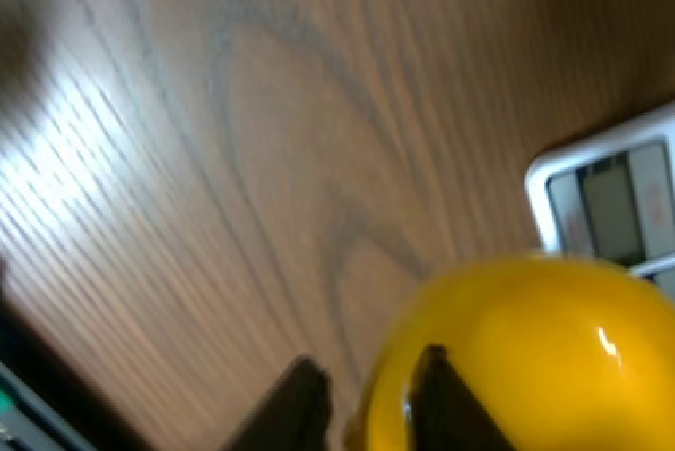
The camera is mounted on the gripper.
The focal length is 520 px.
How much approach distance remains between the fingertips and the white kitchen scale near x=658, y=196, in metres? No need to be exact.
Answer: 0.15 metres.
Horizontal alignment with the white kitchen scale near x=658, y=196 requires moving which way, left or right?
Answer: Right.
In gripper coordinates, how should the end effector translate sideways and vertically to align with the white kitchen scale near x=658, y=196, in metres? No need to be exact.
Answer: 0.13 metres to the right, 0.03 metres down.
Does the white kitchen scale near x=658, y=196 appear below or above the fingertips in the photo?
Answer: Above.
